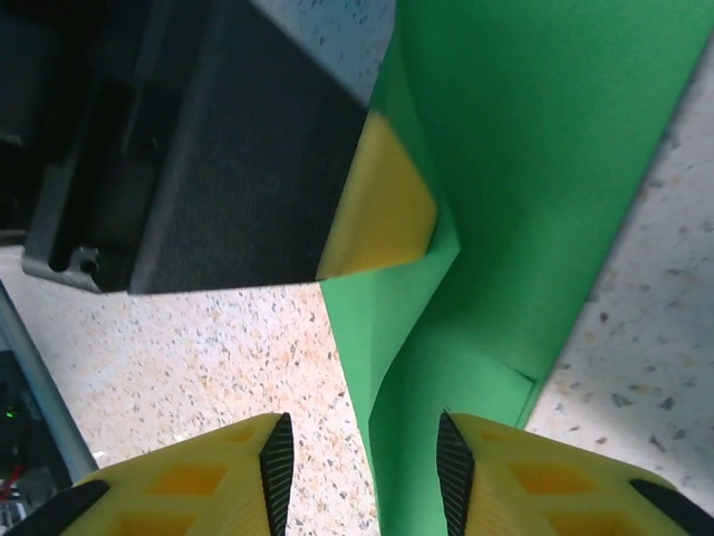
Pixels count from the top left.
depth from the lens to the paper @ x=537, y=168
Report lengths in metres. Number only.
0.12
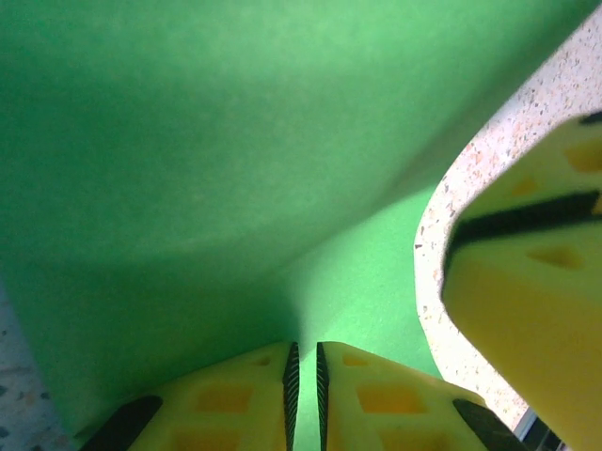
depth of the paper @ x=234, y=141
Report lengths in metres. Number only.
0.07
